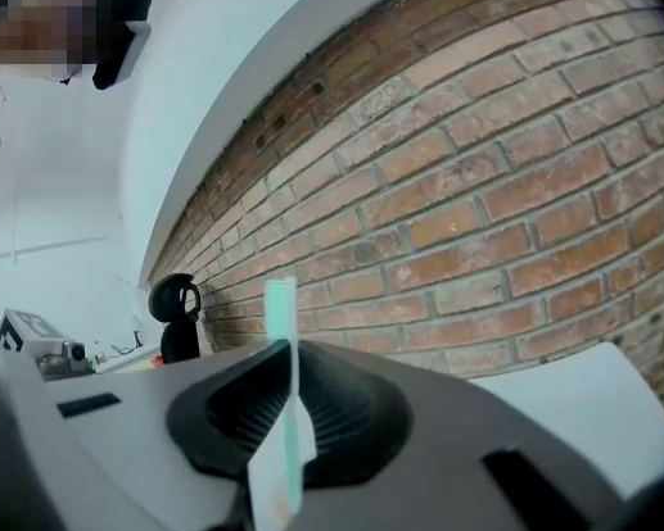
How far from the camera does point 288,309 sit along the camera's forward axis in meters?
0.11

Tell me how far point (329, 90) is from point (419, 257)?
348 mm

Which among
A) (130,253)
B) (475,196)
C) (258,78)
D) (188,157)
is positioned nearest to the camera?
(475,196)

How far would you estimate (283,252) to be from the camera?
1.452 ft

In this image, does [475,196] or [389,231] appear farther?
[389,231]

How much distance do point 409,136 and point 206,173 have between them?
0.58m

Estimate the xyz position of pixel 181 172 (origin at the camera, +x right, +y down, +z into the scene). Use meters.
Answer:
(-0.428, -0.265, 0.424)

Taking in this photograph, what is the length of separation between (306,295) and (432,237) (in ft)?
0.93

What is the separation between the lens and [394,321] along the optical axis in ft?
1.12

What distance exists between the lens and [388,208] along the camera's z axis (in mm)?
305

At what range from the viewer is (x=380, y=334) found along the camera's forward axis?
36.2cm

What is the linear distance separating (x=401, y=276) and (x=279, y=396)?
0.890ft

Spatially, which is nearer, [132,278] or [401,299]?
[401,299]

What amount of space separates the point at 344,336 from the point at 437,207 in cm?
30.1

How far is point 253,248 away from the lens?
0.49 meters

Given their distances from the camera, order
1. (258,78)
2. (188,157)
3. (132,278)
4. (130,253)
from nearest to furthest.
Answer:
(258,78) < (188,157) < (130,253) < (132,278)

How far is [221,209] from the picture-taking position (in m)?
0.54

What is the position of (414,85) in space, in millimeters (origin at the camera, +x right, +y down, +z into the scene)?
(140, -278, 227)

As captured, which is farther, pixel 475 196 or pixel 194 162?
pixel 194 162

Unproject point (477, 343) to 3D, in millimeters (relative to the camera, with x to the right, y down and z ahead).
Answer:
(238, 128, 277)

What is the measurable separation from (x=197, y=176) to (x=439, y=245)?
0.66m

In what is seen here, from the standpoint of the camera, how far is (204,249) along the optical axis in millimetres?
655

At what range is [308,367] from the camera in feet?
0.33
